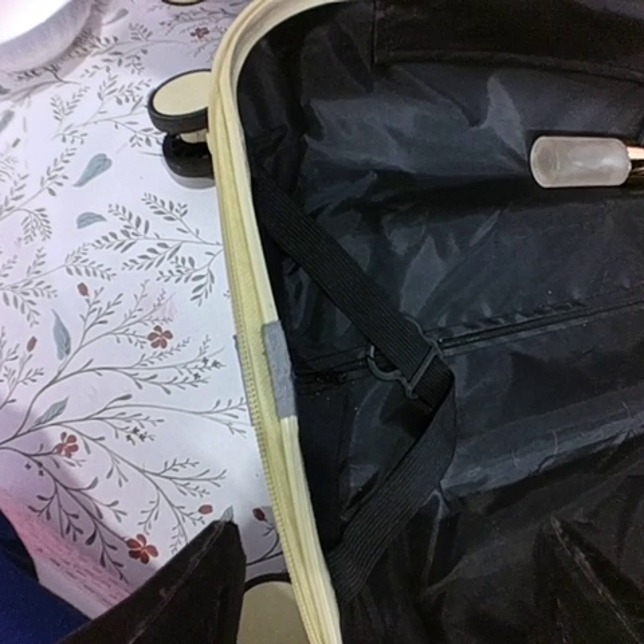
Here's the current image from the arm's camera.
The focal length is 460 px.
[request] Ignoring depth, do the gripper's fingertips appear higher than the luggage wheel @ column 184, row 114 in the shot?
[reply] no
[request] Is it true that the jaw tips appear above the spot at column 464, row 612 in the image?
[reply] yes
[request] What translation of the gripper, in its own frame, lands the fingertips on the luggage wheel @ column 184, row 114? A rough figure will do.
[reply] left by 114 millimetres / up by 93 millimetres / forward by 184 millimetres
